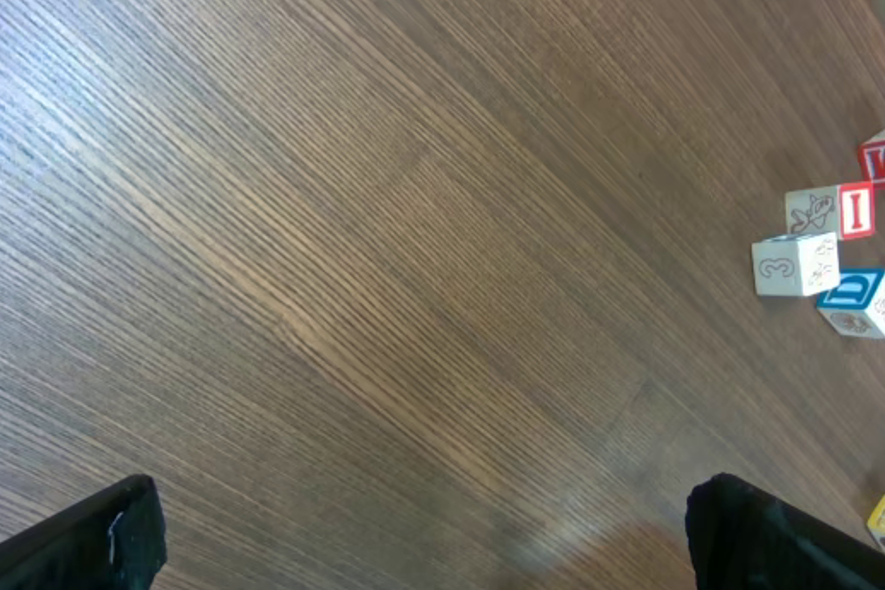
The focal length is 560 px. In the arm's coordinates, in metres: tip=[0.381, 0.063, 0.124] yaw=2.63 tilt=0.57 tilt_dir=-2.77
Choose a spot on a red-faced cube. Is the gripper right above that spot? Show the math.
Red-faced cube: pixel (831, 209)
Where the gripper would land: (305, 380)
Offset right in the image ≈ 0.279 m
Offset up in the image ≈ 0.083 m
Image right, in the arm's axes = (cos(yaw), sin(yaw)) = (cos(2.63), sin(2.63)) = (-0.872, 0.490)
Image up, in the arm's axes = (-sin(yaw), cos(yaw)) = (-0.490, -0.872)
Move = offset right * image right + offset up * image up = 0.279 * (-0.872, 0.490) + 0.083 * (-0.490, -0.872) = (-0.284, 0.064) m
New position = tip + move = (0.381, 0.063) + (-0.284, 0.064) = (0.097, 0.127) m
Length of the move = sqrt((-0.284)^2 + 0.064^2) = 0.291 m
Lined up (within 0.02 m)? 0.291 >= 0.02, so no
